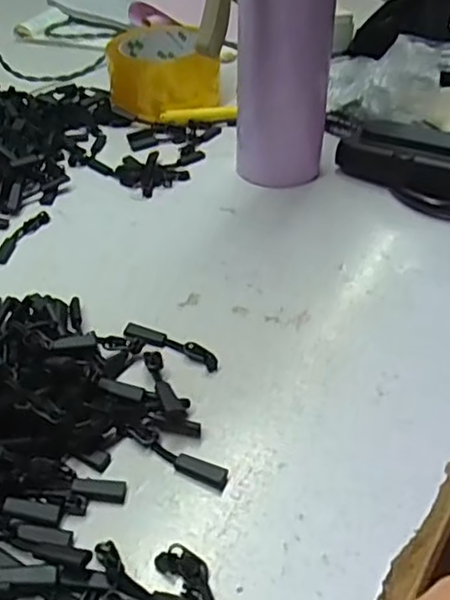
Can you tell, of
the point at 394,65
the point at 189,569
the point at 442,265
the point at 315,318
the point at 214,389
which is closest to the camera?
the point at 189,569

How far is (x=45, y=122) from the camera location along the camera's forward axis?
0.540 meters

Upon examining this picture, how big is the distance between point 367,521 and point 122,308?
17.8 cm

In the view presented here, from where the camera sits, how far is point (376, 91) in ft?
1.709

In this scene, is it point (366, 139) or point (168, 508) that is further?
point (366, 139)

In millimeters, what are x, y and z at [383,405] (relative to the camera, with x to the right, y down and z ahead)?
(77, 51, 325)

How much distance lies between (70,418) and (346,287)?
18.6 cm

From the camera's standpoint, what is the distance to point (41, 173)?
0.480m

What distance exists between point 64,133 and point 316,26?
0.755 ft

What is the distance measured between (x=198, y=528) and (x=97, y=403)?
73mm

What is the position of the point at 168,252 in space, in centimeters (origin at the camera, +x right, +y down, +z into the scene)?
(-3.7, -3.1, 41.4)

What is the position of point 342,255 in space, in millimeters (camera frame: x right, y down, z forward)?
(74, -29, 415)

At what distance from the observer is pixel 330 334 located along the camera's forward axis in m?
0.362

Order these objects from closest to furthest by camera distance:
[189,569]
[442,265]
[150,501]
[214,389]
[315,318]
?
1. [189,569]
2. [150,501]
3. [214,389]
4. [315,318]
5. [442,265]

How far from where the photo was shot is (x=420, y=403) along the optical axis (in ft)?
1.070

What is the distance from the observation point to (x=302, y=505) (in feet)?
0.924

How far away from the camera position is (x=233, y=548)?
0.878 feet

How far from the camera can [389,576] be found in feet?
0.859

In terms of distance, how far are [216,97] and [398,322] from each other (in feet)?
1.086

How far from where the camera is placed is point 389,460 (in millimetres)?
301

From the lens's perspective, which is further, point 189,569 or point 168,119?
point 168,119

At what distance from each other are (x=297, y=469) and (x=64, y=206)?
0.267 metres

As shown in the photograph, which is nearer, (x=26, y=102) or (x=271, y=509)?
(x=271, y=509)
